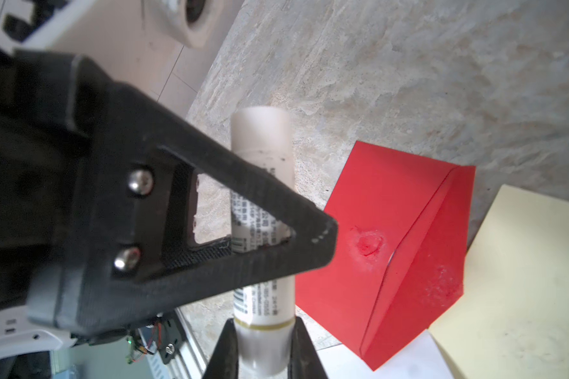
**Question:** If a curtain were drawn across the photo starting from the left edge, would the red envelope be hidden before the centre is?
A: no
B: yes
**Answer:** A

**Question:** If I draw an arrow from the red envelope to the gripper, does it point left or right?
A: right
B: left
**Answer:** B

